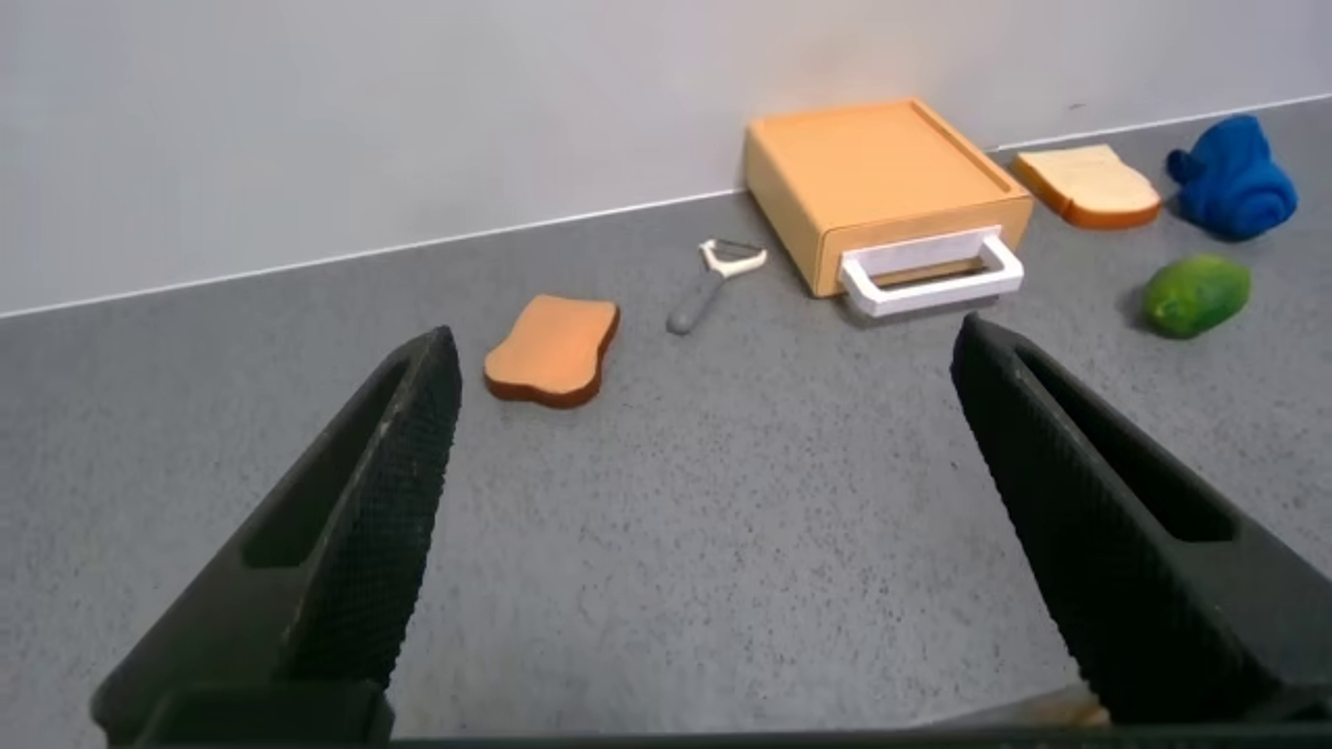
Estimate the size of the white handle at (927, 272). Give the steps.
True span ≈ 15.1 cm
Edges: (846, 287), (1014, 257)
Span in the image = √((1014 - 846)² + (287 - 257)²) = 171 px
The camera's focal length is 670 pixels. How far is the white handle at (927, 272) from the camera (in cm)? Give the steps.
Distance = focal length × true span / span in the image = 670 × 15.1 / 171 = 59.2 cm
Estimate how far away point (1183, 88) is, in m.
0.788
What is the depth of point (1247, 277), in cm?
52.6
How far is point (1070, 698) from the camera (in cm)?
36.8
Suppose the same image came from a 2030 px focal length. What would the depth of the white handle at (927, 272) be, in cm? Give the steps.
Distance = focal length × true span / span in the image = 2030 × 15.1 / 171 = 179.3 cm
